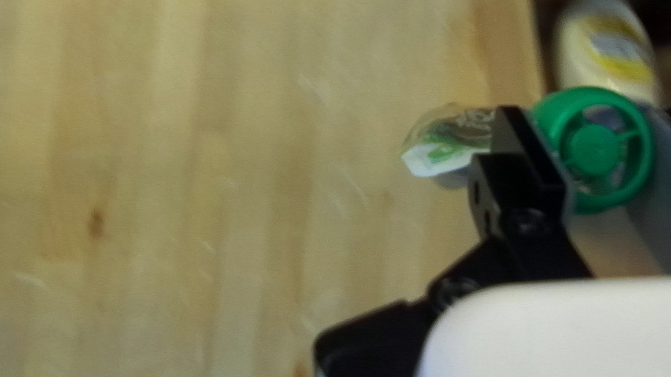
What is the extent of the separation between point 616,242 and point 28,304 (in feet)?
1.354

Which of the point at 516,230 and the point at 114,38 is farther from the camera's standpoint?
the point at 114,38

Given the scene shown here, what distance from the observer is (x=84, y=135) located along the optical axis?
38.9 cm

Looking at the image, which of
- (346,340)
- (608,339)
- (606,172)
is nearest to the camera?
(608,339)

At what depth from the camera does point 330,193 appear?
42.0cm

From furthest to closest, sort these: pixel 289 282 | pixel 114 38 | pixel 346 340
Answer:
pixel 289 282
pixel 114 38
pixel 346 340

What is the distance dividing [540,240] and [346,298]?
1.071 ft

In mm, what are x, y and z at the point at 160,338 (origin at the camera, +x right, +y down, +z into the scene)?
(-113, 97, 407)

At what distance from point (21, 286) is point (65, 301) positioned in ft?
0.090

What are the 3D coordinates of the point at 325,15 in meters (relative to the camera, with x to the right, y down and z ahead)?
(-0.007, -0.120, 0.411)

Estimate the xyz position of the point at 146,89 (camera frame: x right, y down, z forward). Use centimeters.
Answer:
(-12.2, -6.5, 39.4)

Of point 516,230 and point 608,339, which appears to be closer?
point 608,339

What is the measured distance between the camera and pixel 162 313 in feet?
1.331

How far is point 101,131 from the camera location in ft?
1.283

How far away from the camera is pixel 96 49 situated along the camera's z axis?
387mm

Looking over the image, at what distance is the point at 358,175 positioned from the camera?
42.3 cm

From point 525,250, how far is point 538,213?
0.041ft

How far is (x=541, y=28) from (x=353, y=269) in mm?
215

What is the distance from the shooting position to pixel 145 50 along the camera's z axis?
15.44 inches

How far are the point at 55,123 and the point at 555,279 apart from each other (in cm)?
36.1

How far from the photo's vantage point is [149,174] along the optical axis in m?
0.398

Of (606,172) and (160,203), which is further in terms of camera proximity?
(160,203)

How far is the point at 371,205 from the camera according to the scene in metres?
0.426
